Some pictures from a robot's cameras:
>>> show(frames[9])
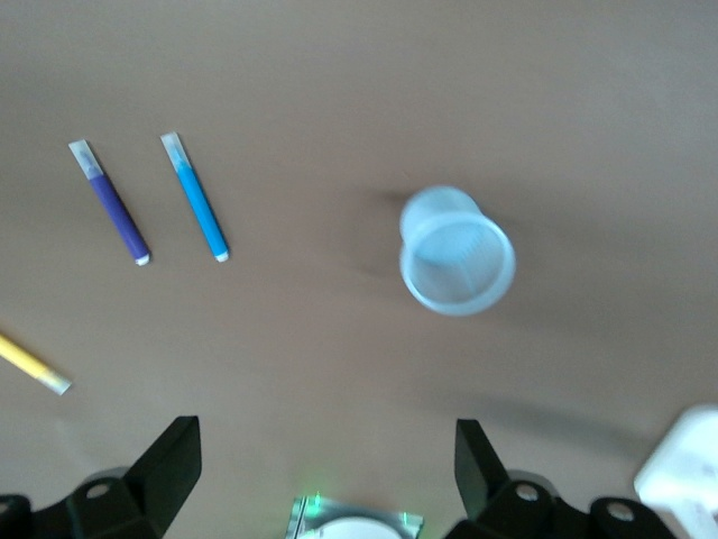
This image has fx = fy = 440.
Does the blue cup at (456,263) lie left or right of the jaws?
right

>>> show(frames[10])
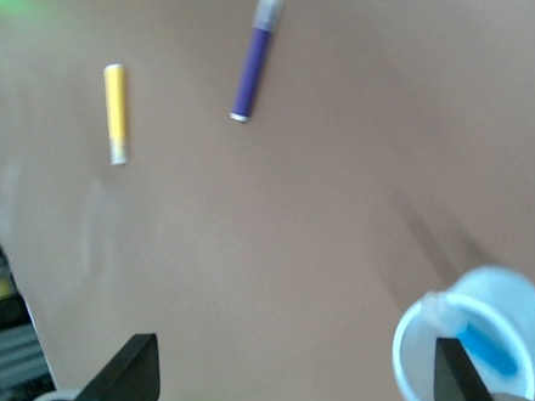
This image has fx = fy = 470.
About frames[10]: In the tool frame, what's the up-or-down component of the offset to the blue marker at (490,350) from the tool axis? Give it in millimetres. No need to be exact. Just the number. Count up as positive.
-71

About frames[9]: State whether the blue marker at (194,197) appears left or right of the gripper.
left

